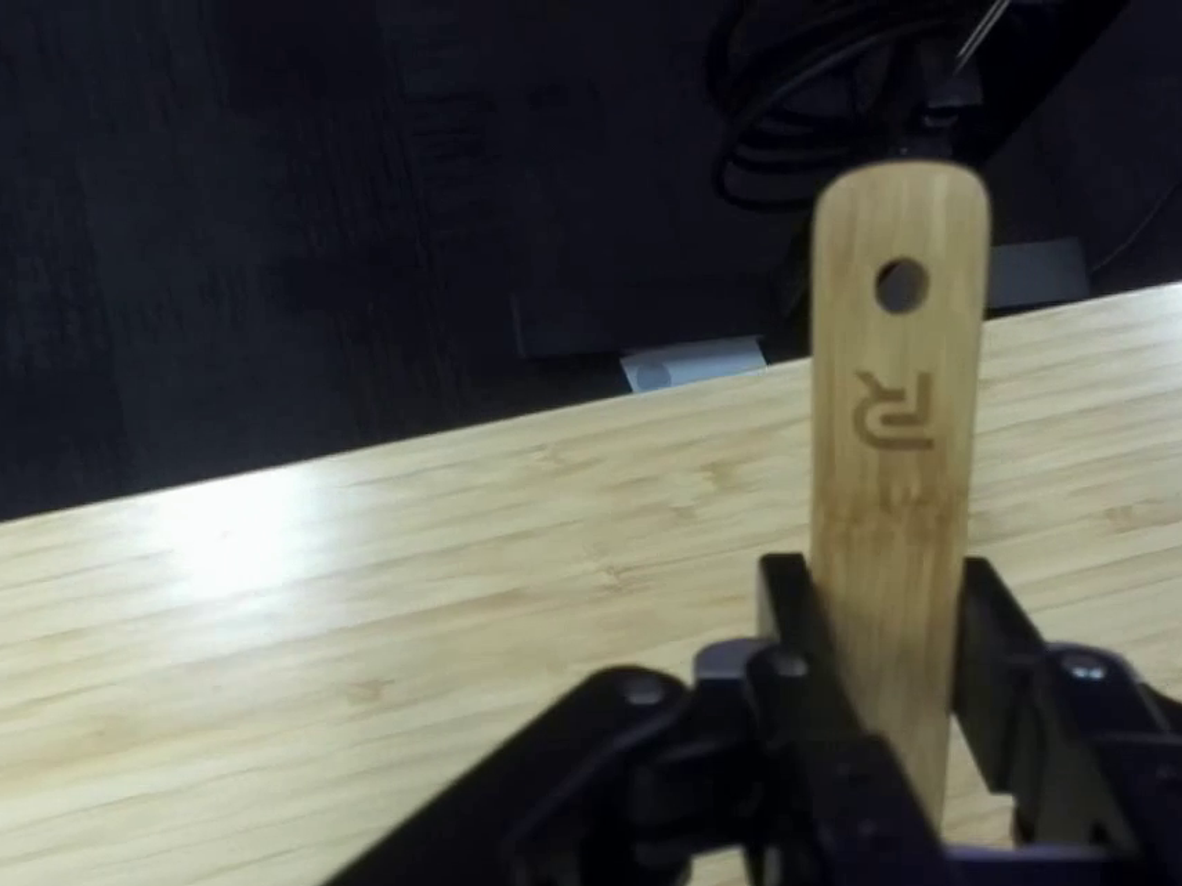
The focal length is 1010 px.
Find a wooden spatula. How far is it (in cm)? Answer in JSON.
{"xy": [902, 219], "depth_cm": 13.9}
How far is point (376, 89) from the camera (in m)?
1.078
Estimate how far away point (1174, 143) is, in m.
1.318
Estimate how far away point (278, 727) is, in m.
0.238
